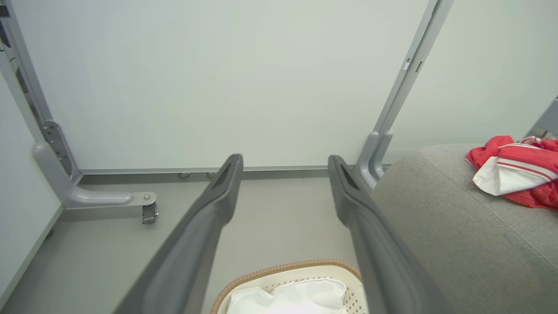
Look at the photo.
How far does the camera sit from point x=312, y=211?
721 mm.
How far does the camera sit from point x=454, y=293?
383 mm.
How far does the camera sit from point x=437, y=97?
763 mm.
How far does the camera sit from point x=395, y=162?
566 mm.
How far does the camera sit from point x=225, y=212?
84 mm.
